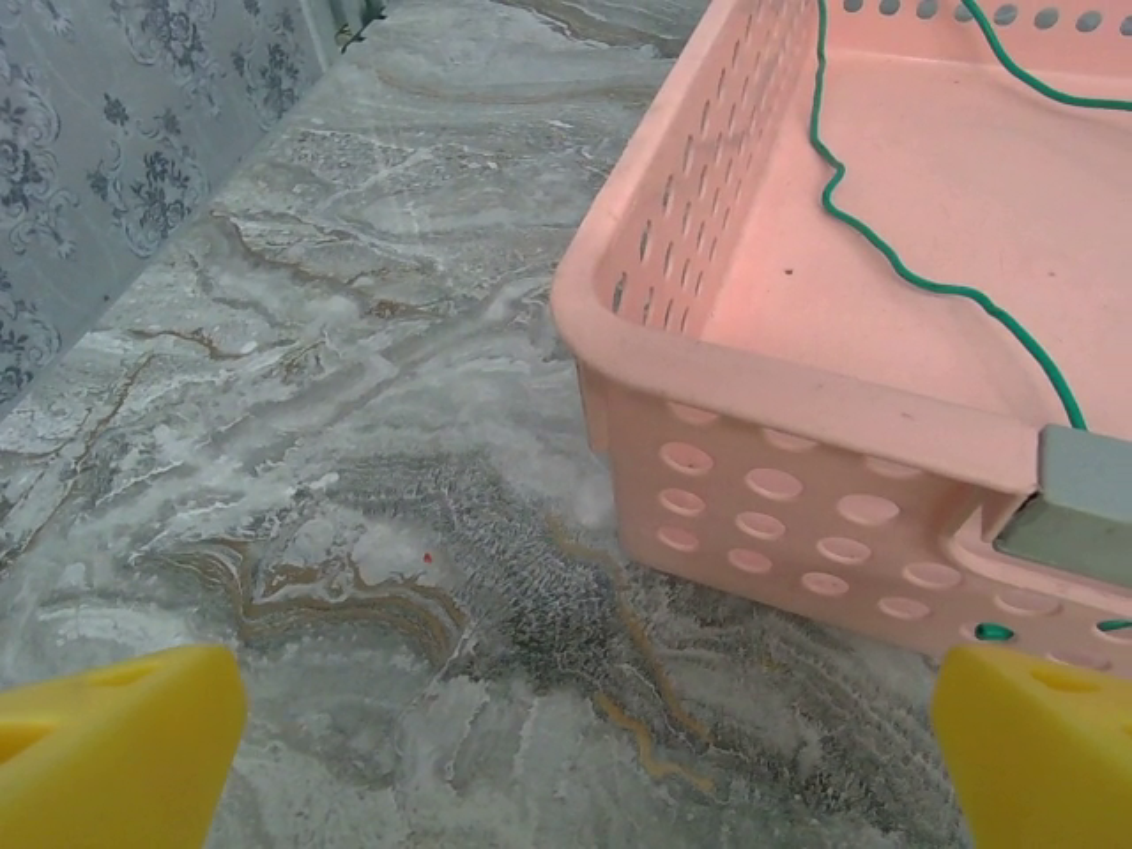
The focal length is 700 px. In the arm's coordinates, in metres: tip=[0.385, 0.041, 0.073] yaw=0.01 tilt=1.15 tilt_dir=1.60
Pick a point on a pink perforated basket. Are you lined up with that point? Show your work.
Pink perforated basket: pixel (779, 504)
Where the gripper would land, going straight down: (597, 787)
Gap right in the image ≈ 0.032 m
Gap up in the image ≈ 0.031 m
Image right, in the arm's axes = (cos(yaw), sin(yaw)) = (cos(0.01), sin(0.01)) = (1.000, 0.010)
Image up, in the arm's axes = (-sin(yaw), cos(yaw)) = (-0.010, 1.000)
Move = gap right × image right + gap up × image up = 0.032 × (1.000, 0.010) + 0.031 × (-0.010, 1.000) = (0.032, 0.031) m
Goal = tip + move = (0.385, 0.041) + (0.032, 0.031) = (0.417, 0.072) m
Distance to move = √(0.032² + 0.031²) = 0.045 m
Lined up (within 0.02 m)? 0.045 ≥ 0.02, so no
